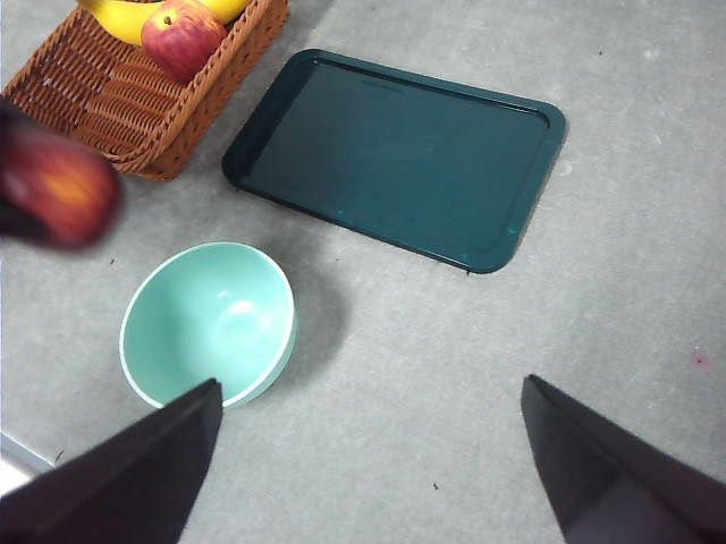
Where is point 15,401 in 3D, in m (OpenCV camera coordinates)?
(-0.280, 0.103, 0.402)

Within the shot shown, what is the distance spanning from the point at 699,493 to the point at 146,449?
87 mm

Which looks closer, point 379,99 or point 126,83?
point 379,99

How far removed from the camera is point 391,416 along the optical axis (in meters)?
0.350

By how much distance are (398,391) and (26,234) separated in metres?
0.238

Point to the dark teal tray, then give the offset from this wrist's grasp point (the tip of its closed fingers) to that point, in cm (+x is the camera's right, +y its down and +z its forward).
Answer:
[397,153], offset (2.1, -13.0, 31.5)

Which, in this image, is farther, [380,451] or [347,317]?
[347,317]

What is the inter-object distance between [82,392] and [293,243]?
0.651 feet

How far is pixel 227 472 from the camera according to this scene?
35.2 centimetres

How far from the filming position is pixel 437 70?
0.473 metres

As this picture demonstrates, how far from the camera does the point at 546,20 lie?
1.562ft

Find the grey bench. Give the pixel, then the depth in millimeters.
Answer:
(454, 375), 355 millimeters

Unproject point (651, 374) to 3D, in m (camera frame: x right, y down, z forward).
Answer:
(0.181, 0.068, 0.333)

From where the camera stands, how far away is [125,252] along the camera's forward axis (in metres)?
0.446

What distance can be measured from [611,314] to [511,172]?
134 mm

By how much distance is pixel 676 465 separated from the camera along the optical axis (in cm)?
8.1

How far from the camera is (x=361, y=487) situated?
13.14 inches

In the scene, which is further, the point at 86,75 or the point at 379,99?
the point at 86,75

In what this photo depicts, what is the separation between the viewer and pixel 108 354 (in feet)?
1.335
